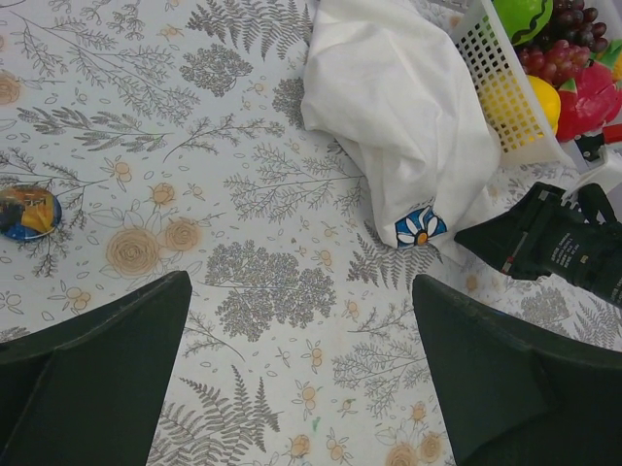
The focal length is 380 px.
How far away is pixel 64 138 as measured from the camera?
0.302 metres

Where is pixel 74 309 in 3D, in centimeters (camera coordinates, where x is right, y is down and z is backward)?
(-17.0, 5.4, -28.0)

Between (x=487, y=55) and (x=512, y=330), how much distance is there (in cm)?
49.2

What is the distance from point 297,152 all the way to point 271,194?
0.058 metres

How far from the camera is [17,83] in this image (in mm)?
295

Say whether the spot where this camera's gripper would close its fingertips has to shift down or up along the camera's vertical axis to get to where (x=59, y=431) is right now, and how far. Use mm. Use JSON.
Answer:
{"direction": "down", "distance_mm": 19}

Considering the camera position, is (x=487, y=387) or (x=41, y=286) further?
(x=41, y=286)

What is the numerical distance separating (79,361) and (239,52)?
0.383 m

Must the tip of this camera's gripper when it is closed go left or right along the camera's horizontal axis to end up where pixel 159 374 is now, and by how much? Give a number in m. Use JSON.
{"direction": "left", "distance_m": 0.045}

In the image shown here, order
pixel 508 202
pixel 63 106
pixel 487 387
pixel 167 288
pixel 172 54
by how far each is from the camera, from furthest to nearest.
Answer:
pixel 508 202 > pixel 172 54 > pixel 63 106 > pixel 167 288 > pixel 487 387

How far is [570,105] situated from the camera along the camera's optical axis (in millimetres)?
526

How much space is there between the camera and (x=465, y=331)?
0.336ft

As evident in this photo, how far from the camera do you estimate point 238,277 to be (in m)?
0.341

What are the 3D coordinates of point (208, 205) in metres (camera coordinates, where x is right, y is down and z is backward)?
(-0.085, -0.028, -0.343)

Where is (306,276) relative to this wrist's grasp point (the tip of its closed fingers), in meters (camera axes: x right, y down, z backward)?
(0.005, 0.021, -0.223)

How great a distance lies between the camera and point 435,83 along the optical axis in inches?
16.89

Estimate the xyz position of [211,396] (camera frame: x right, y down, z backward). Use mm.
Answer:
(-75, 131, -309)

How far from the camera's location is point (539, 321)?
519 mm

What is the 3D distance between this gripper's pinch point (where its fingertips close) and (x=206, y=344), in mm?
198

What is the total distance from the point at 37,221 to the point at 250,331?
0.185m

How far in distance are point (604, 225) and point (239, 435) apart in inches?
14.70

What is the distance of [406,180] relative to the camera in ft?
1.204

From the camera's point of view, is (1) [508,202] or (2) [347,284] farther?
(1) [508,202]

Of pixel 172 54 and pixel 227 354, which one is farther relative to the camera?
pixel 172 54

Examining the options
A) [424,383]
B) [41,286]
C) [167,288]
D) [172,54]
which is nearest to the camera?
[167,288]

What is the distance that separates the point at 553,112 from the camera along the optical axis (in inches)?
17.81

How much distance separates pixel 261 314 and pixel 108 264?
0.438ft
